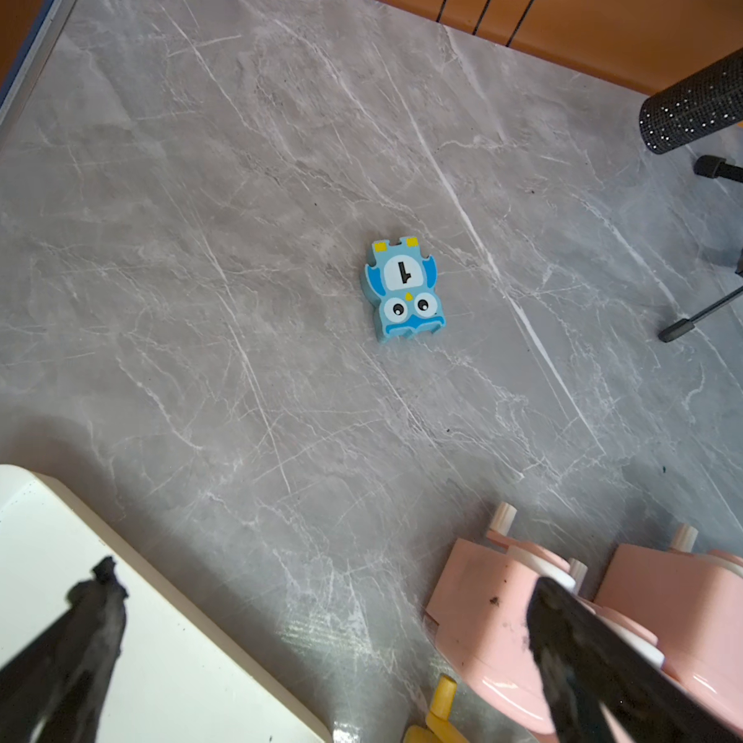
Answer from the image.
Operator: Does the blue owl block at [399, 274] lie on the left-hand or right-hand side of the gripper?
Robot: right
Operator: Depth reading at the blue owl block at [399, 274]?
Robot: 305 millimeters
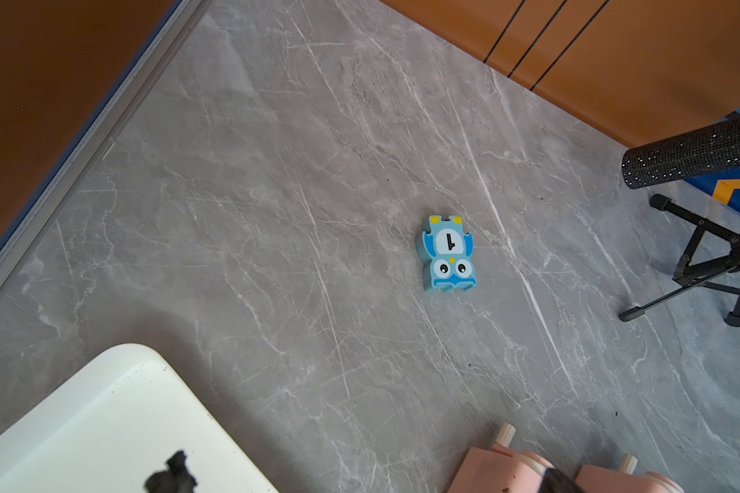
Operator: Does the blue owl block at [445, 245] lie on the left-hand or right-hand side of the gripper?
Robot: right
Operator: Depth reading at the blue owl block at [445, 245]?
Robot: 345 millimeters
